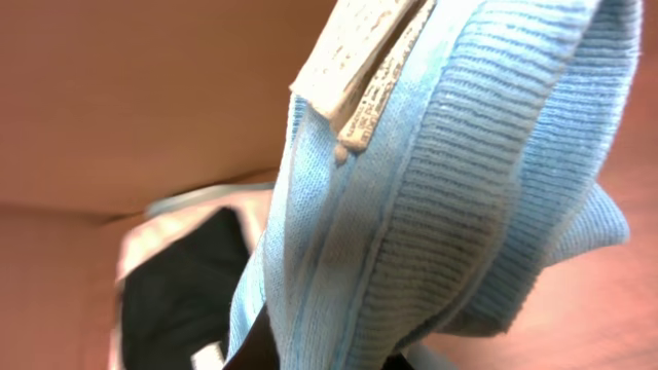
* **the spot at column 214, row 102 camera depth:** 31.8 cm
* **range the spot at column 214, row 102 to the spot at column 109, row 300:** 47.0 cm
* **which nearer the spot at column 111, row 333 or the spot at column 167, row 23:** the spot at column 167, row 23
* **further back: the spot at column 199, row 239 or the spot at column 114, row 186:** the spot at column 114, row 186
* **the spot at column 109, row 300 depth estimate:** 57.6 cm
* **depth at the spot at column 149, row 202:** 57.4 cm
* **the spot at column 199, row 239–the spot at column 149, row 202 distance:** 25.2 cm
